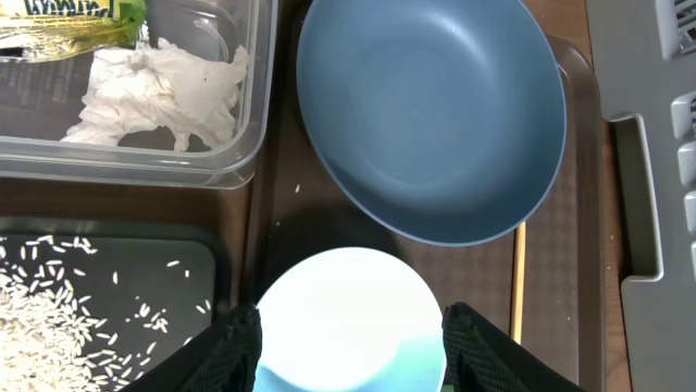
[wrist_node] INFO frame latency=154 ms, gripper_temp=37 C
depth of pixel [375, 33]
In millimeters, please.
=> roughly 265 mm
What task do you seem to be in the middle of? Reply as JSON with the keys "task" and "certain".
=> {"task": "picking up or placing a white and light blue round dish", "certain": false}
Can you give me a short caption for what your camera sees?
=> Gripper over a cluttered tabletop with dishes
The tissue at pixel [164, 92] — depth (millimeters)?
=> roughly 180 mm
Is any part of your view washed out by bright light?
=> Yes, the pale round dish near the gripper
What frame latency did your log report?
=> 154 ms
